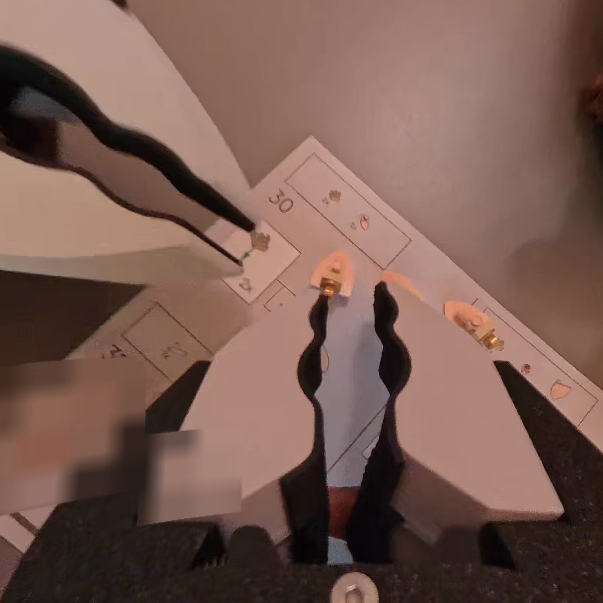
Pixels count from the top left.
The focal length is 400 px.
- Compute the depth of the grey table at x=422, y=44 in camera coordinates. Measure in m. Answer in a sentence.
- The camera's distance to the grey table at x=422, y=44 comes out to 0.181 m.
- What's the camera depth reading for the instruction booklet at x=437, y=273 (m)? Answer in a sentence.
- Looking through the camera, the instruction booklet at x=437, y=273 is about 0.157 m away.
- Report the depth value at the point at x=208, y=370. Measure in m. Answer in a sentence.
- From the look of it, the point at x=208, y=370 is 0.094 m from the camera.
- ok so the point at x=36, y=87 and the point at x=507, y=296, which one is further away from the camera in this shot
Answer in a sentence.
- In terms of distance to the camera, between the point at x=36, y=87 and the point at x=507, y=296 the larger belongs to the point at x=507, y=296.
